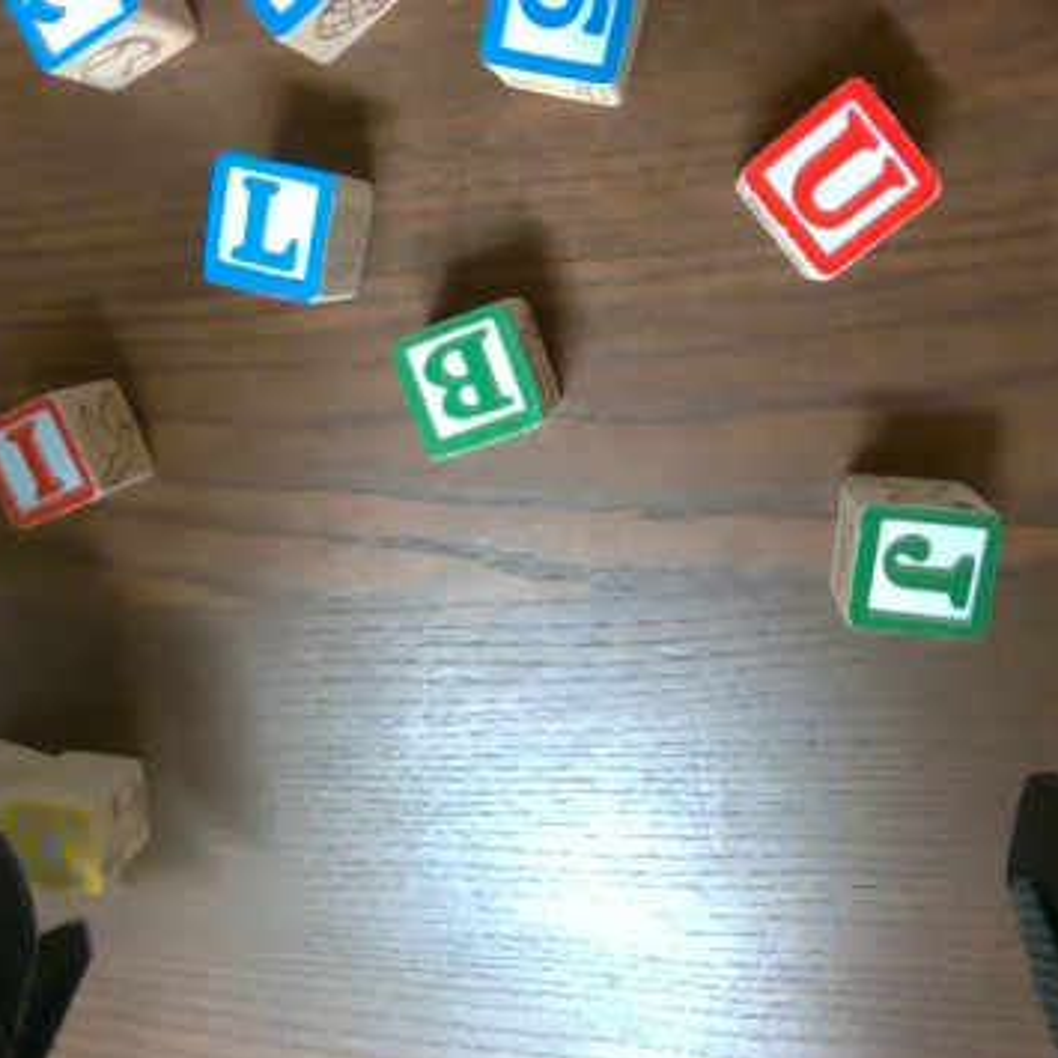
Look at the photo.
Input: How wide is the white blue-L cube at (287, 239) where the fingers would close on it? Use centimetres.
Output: Approx. 3.8 cm
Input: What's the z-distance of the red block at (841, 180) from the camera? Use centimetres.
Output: Approx. 19.9 cm
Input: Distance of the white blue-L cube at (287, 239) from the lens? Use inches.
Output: Approx. 8.9 in
